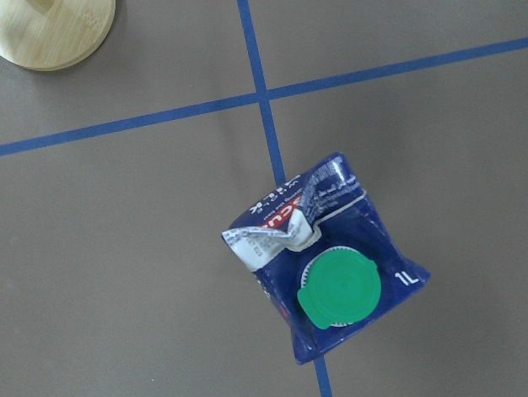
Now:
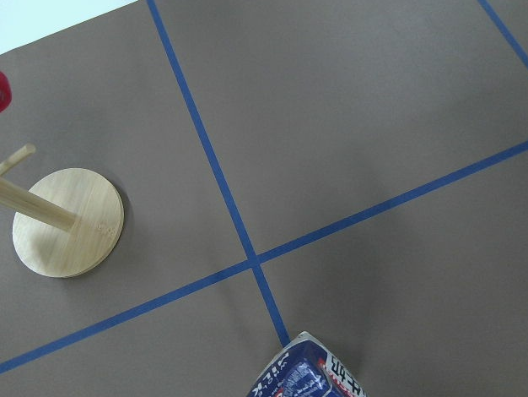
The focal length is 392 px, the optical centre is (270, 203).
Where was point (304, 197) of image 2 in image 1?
[335, 32]
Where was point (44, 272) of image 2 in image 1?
[11, 59]
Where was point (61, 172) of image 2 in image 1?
out of view
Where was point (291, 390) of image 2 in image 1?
[312, 190]
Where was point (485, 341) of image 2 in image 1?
[494, 228]
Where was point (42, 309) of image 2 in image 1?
[8, 103]
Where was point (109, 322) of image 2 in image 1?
[85, 131]
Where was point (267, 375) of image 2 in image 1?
[270, 195]
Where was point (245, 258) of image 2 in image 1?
[254, 91]
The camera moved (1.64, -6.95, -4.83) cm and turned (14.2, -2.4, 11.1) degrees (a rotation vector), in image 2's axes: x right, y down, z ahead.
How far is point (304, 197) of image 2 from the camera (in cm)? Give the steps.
In image 1: (335, 32)
Lens distortion: small
Without the rotation = (335, 32) rotated by (-14.2, 2.4, -11.1) degrees = (324, 127)
Shift in y = 127 - 197 = -70 px
Pixels from centre = 127 - 203 = -76 px
Depth = (focal length * move down - pixels from centre * move ahead) / shift = (392 * (-6.95) - (-76) * (-4.83)) / (-70) = (-2724.4 - 367.08) / (-70) = -3091.48 / (-70) = 44.2 cm
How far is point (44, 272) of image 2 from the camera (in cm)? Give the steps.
In image 1: (11, 59)
Lens distortion: small
Without the rotation = (11, 59) rotated by (-14.2, 2.4, -11.1) degrees = (32, 210)
Shift in y = 210 - 272 = -62 px
Pixels from centre = 210 - 203 = 7 px
Depth = (focal length * move down - pixels from centre * move ahead) / shift = (392 * (-6.95) - 7 * (-4.83)) / (-62) = (-2724.4 - (-33.81)) / (-62) = -2690.59 / (-62) = 43.4 cm
